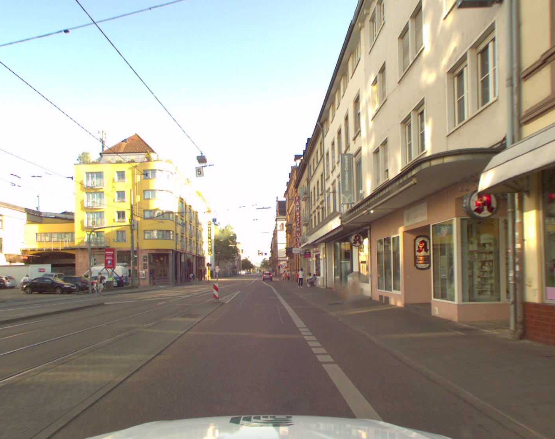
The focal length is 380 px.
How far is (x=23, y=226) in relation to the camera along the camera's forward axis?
5237cm

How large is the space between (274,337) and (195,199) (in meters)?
67.6

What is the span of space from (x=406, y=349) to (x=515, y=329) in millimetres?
2212

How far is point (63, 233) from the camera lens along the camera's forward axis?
52.7 meters

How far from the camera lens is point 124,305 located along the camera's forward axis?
1924 centimetres

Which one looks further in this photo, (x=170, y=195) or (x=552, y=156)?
(x=170, y=195)

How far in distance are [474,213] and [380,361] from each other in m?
3.60

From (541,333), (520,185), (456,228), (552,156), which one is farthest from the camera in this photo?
(456,228)

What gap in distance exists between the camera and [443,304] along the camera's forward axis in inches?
424

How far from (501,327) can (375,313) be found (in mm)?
4408

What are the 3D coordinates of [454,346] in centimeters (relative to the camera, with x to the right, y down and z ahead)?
(328, 236, 709)

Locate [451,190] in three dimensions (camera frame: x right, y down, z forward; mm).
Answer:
(4559, -682, 10616)

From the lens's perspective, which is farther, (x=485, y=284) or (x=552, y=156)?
(x=485, y=284)

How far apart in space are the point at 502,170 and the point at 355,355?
3973 mm

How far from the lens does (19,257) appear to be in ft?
159

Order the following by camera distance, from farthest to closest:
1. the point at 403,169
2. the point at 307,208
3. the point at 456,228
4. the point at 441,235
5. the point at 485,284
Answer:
the point at 307,208, the point at 485,284, the point at 441,235, the point at 456,228, the point at 403,169

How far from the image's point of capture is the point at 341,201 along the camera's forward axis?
21407 mm

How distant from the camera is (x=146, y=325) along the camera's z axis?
1127cm

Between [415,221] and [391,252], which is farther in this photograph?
[391,252]

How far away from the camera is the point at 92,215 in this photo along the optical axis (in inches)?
2061

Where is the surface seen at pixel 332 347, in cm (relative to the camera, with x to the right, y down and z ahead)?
(109, 254, 748)

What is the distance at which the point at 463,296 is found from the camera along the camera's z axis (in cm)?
1230

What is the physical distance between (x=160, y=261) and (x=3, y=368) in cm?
5418
